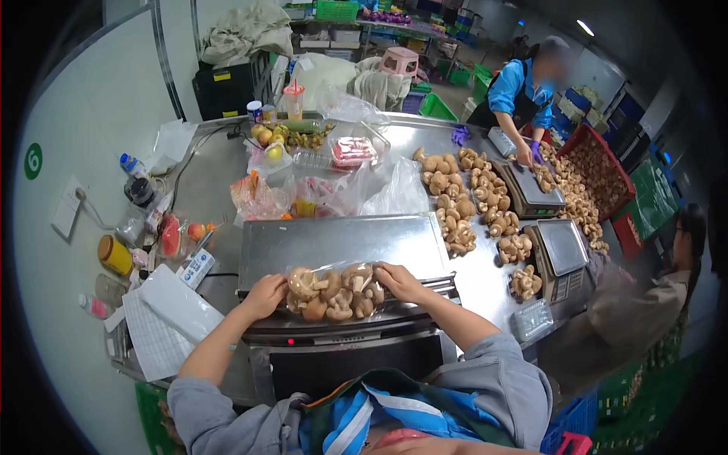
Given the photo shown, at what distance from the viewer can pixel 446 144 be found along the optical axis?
1.077m

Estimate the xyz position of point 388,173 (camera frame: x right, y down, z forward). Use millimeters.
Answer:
(62, -183, 900)

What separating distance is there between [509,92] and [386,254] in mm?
1068

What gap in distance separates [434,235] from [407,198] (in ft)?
0.834

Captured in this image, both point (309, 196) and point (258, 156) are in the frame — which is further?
point (258, 156)

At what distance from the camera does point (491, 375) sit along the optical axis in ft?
0.768

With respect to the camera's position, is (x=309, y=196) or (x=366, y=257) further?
(x=309, y=196)

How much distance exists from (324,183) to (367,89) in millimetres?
1387

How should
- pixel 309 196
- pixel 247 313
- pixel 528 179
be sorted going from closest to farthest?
pixel 247 313
pixel 309 196
pixel 528 179

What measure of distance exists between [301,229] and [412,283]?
0.899 ft

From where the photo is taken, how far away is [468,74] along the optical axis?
445.9 cm

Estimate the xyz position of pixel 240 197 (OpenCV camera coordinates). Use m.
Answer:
(-0.415, -0.072, 0.653)

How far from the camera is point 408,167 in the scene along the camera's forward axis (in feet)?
2.738

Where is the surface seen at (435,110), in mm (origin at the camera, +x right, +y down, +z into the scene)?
(803, -1389, 2642)

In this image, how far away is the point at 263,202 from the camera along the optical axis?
0.671 meters

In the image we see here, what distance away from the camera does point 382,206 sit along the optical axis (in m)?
0.773

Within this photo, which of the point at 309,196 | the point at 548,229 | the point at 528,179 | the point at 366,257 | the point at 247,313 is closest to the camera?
the point at 247,313

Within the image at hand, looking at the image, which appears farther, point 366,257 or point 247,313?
point 366,257

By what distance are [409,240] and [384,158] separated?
452 mm

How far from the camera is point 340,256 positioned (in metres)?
0.500

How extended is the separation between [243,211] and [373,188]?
47.6 cm

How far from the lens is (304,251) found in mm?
489

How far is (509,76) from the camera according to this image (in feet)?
2.909
